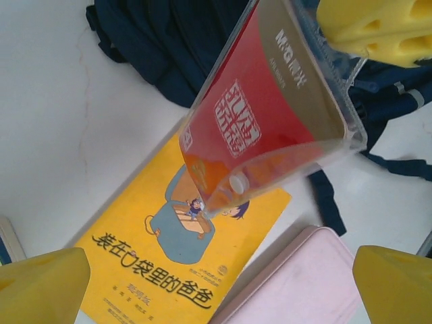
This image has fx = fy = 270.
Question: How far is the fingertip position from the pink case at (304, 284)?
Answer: Roughly 21.0 cm.

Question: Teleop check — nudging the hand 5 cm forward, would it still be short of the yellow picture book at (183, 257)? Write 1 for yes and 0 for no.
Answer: 1

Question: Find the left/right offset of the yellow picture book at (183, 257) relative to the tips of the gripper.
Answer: Around 3.5 cm left.

